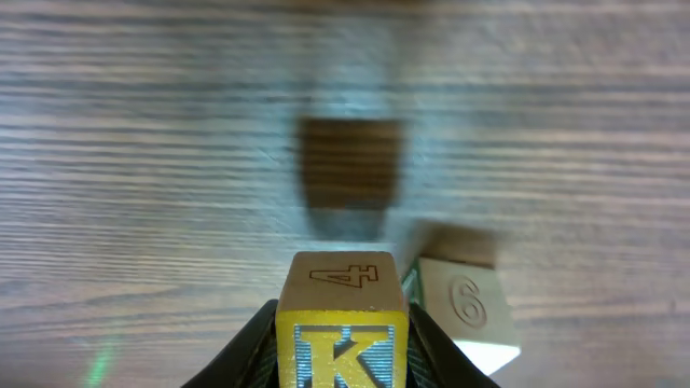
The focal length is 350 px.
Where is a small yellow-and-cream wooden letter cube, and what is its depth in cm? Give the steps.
Location: (341, 316)
Opposite edges: (276, 320), (406, 320)
Span in pixels = 406 - 276 = 130 px
True span ≈ 2.9 cm
Depth = focal length × true span / span in pixels = 350 × 2.9 / 130 = 7.8 cm
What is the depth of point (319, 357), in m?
0.079
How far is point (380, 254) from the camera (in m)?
0.102
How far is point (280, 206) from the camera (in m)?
0.109
